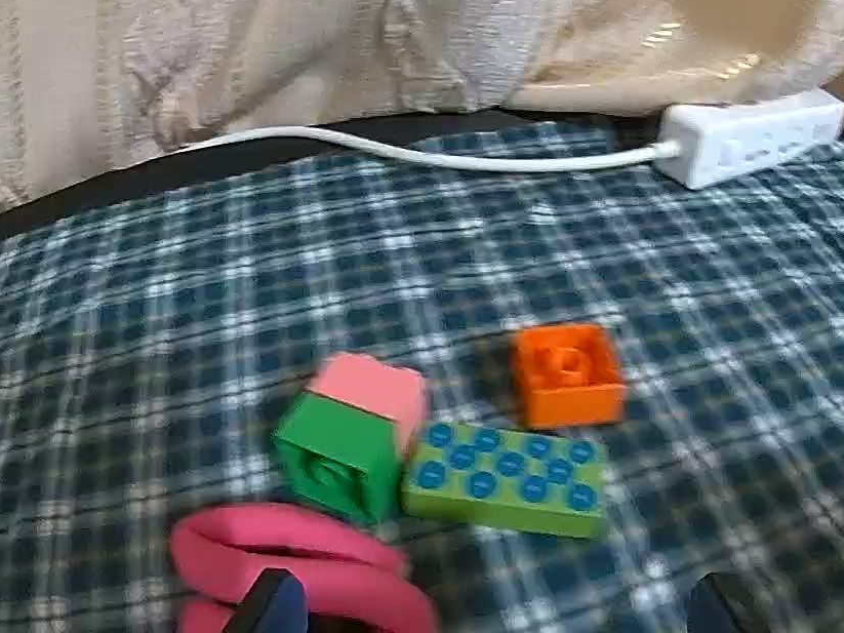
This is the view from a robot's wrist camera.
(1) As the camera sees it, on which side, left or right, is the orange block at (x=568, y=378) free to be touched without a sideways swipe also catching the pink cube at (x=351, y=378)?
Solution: right
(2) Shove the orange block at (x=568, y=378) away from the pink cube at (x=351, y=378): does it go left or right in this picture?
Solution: right
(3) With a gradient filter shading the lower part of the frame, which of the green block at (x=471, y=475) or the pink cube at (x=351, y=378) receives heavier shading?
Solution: the green block
